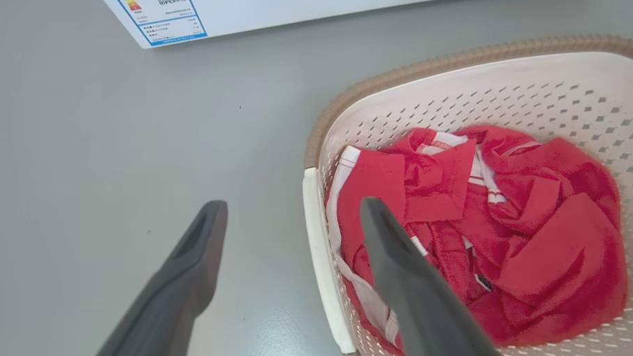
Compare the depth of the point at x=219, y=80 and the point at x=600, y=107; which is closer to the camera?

The point at x=600, y=107

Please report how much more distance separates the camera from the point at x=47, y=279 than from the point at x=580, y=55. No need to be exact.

Roughly 7cm

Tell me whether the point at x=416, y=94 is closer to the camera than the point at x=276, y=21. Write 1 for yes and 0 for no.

1

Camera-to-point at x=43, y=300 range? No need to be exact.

Roughly 31cm

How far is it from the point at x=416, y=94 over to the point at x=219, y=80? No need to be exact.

Roughly 22cm

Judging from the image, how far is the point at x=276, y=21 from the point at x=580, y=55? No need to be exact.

Roughly 28cm

